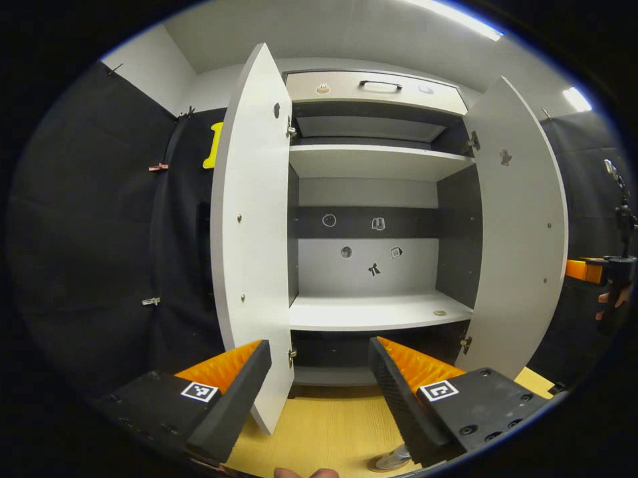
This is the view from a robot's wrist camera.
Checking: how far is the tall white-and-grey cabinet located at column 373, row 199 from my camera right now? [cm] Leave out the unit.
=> 70.9
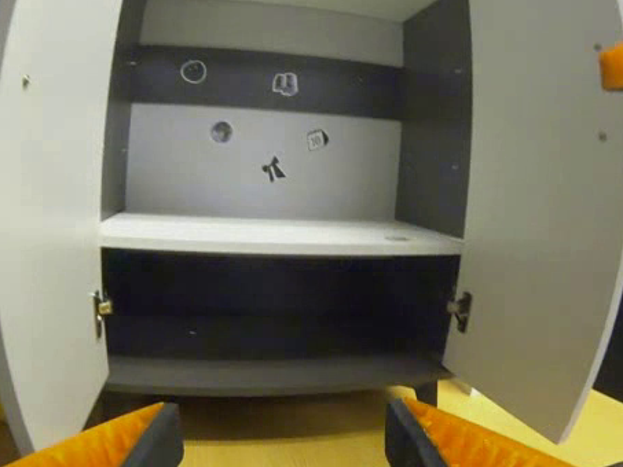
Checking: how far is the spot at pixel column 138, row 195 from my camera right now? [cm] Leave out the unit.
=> 72.9
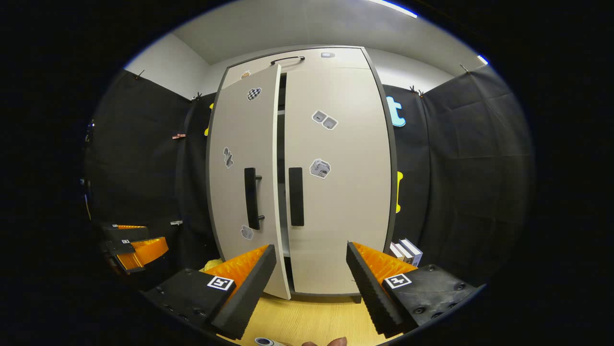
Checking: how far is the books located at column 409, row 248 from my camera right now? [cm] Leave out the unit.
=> 46.1
